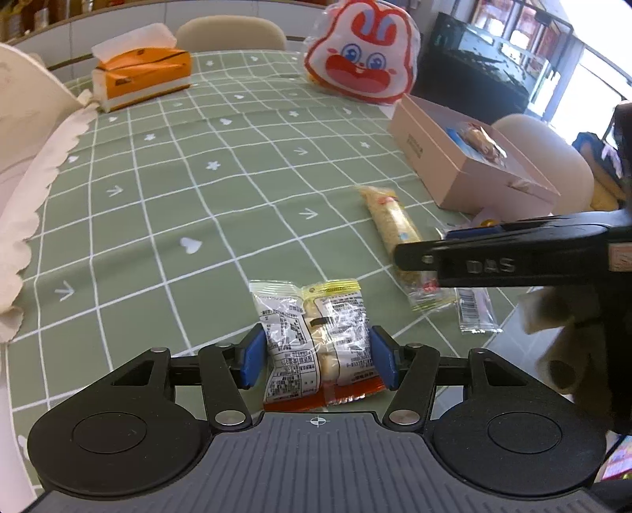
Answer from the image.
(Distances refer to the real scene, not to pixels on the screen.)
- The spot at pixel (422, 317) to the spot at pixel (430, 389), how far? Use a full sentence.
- Measured in 3D, the distance from the spot at pixel (422, 317) to the spot at pixel (430, 389) is 13.4 cm.
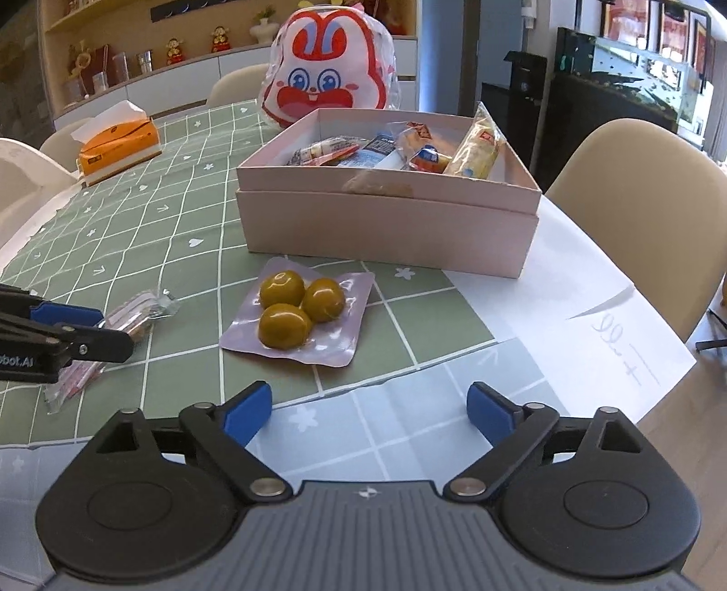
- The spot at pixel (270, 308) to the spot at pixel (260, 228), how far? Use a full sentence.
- Measured in 3D, the distance from the spot at pixel (270, 308) to the spot at pixel (260, 228) is 7.5 cm.
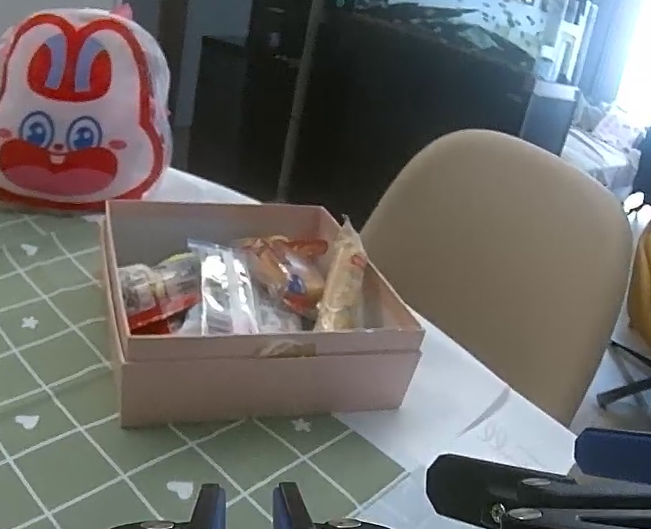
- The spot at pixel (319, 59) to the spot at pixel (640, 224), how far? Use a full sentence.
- Measured in 3D, the distance from the spot at pixel (319, 59) to the spot at pixel (640, 224) is 146.4 cm.
